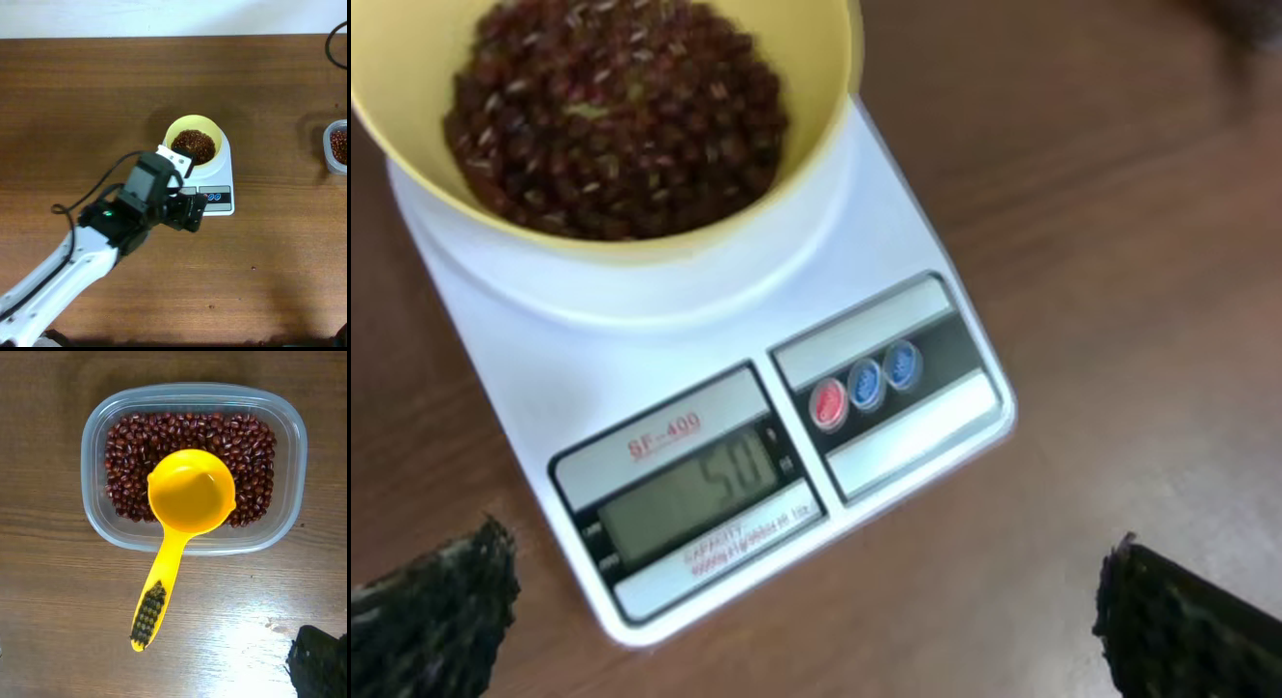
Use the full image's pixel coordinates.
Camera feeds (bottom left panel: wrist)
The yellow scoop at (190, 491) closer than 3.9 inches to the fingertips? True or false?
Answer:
false
